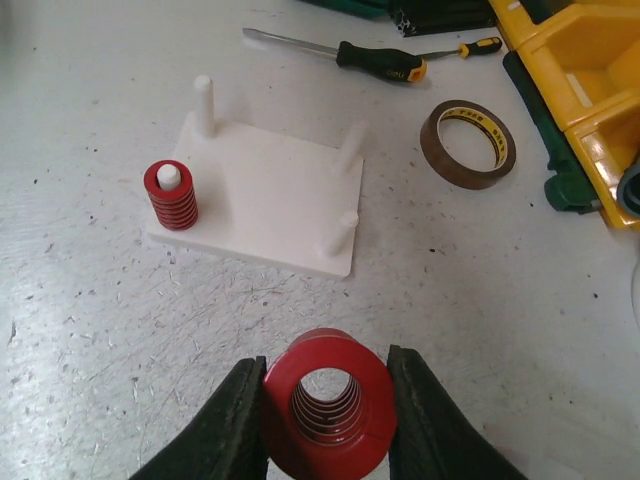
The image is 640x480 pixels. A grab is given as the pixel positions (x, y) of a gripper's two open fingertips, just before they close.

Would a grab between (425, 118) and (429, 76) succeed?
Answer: No

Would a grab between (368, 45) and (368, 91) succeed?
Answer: Yes

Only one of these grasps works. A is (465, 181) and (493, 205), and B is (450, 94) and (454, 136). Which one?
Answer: B

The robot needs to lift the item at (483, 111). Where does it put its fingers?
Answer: [[483, 161], [509, 185]]

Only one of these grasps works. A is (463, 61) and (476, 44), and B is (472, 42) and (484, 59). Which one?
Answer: B

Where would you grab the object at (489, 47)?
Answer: [[470, 41], [484, 61]]

